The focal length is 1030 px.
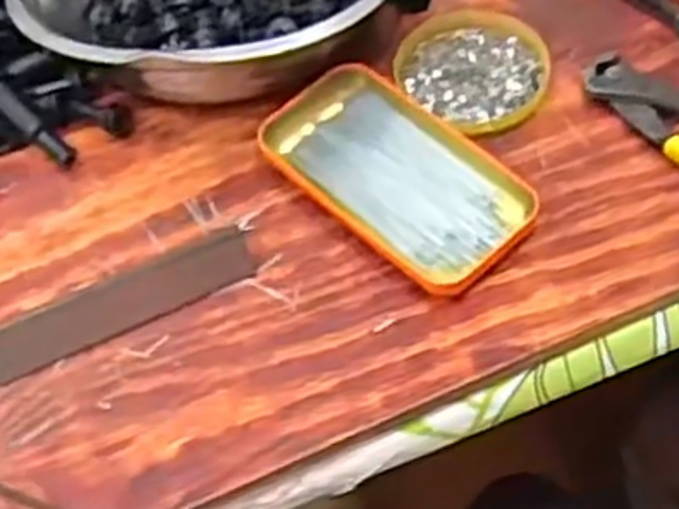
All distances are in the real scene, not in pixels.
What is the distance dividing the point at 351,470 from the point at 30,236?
0.218 metres

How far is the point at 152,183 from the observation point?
22.38 inches

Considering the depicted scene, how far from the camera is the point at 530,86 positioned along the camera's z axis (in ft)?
1.897

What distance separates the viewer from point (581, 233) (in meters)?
0.526

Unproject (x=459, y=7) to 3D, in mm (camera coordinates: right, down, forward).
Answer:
(72, -143, 621)

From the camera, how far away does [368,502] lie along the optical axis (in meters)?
1.218

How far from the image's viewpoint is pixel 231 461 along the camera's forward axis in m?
0.470

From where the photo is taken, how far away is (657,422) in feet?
3.925

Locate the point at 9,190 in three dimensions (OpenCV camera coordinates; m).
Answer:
(-0.182, -0.034, 0.586)

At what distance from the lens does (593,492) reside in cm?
117.4

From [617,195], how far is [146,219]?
0.247m

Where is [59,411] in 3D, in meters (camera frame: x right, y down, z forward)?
(-0.133, 0.076, 0.492)

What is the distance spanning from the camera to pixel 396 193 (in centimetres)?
54.8

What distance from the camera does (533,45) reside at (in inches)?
23.11
